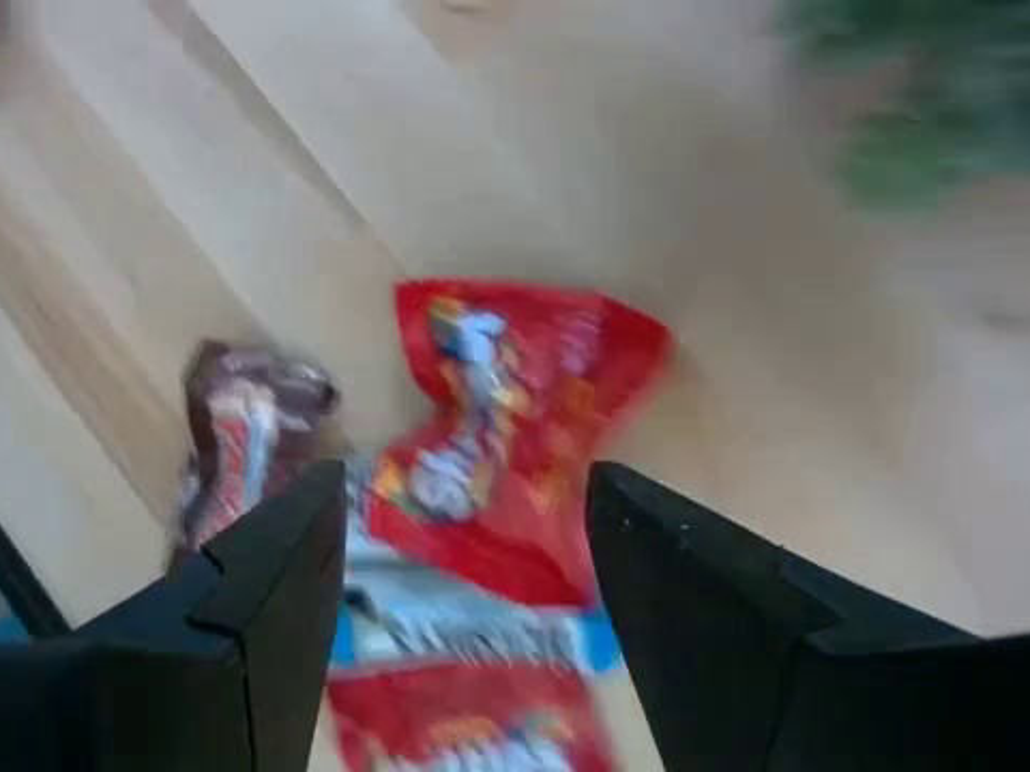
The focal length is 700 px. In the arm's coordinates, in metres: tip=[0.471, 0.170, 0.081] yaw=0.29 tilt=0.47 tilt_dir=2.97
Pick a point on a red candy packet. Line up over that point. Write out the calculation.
Red candy packet: pixel (535, 357)
Spot straight below the gripper: (576, 419)
Error right in the image ~ -0.010 m
Error up in the image ~ 0.015 m
Image right, in the arm's axes = (cos(yaw), sin(yaw)) = (cos(0.29), sin(0.29)) = (0.958, 0.286)
Image up, in the arm's axes = (-sin(yaw), cos(yaw)) = (-0.286, 0.958)
Move = error right * image right + error up * image up = -0.010 * (0.958, 0.286) + 0.015 * (-0.286, 0.958) = (-0.014, 0.012) m
New position = tip + move = (0.471, 0.170) + (-0.014, 0.012) = (0.457, 0.182) m
Length of the move = sqrt((-0.014)**2 + 0.012**2) = 0.018 m
Lined up before moving (within 0.02 m)? 0.018 < 0.02, so yes
